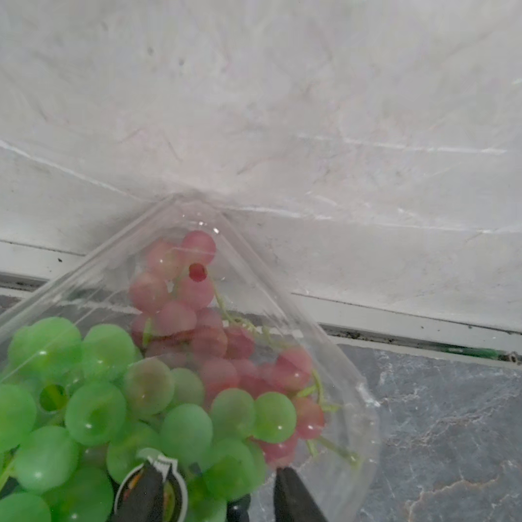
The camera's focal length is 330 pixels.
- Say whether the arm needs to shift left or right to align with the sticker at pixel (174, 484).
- left
